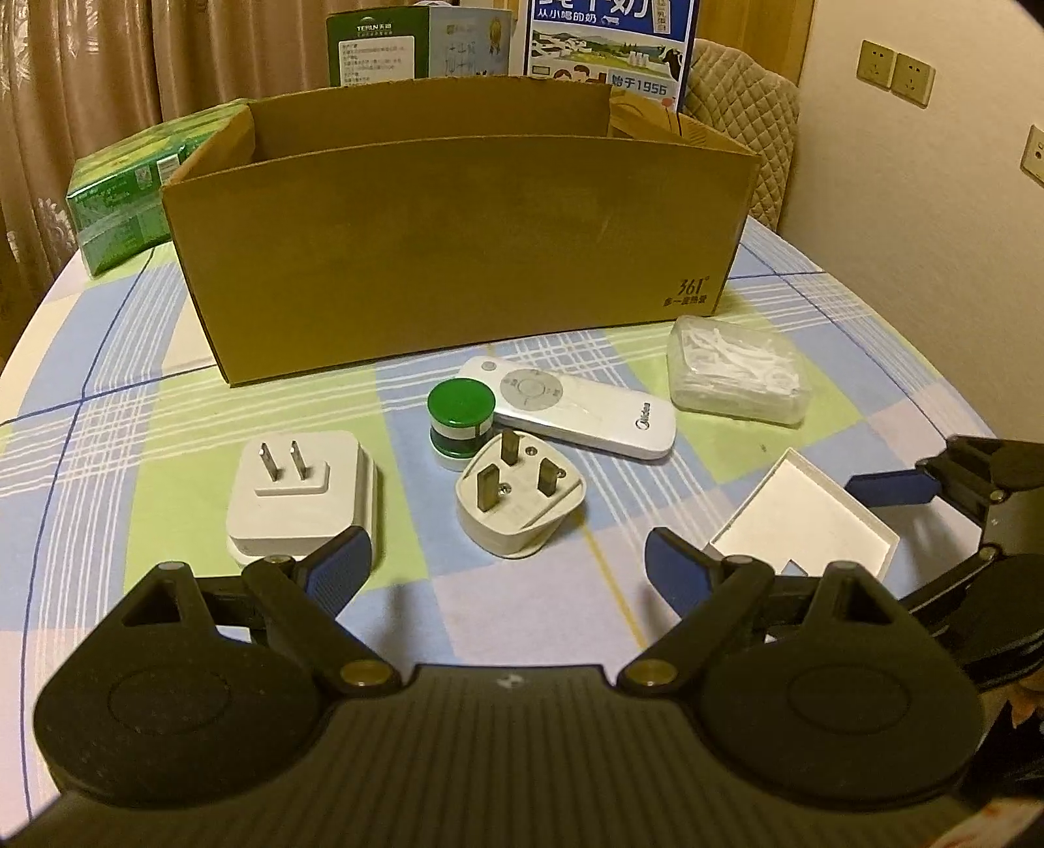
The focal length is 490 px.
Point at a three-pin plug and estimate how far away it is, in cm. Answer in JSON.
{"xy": [518, 499], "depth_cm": 19.4}
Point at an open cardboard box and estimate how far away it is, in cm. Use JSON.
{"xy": [456, 248], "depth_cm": 23.7}
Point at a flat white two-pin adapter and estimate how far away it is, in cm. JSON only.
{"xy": [301, 495], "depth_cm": 17.7}
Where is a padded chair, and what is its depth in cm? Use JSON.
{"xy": [744, 124], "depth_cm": 69.3}
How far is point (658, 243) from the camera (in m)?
0.271
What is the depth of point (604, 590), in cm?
18.8
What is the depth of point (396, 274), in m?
0.239
